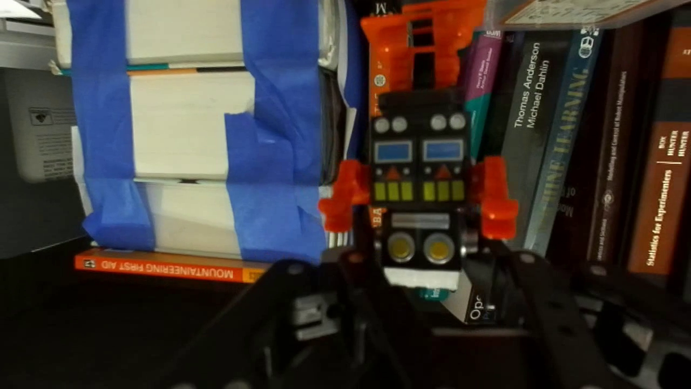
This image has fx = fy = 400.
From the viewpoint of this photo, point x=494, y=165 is 123 mm away.
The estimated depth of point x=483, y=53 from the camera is 295 mm.
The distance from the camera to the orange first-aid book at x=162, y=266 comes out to 283 mm.
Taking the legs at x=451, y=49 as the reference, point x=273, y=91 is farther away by 105 mm.
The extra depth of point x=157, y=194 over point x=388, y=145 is 154 mm.
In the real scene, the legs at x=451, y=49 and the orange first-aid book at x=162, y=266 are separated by 244 mm, point to point.
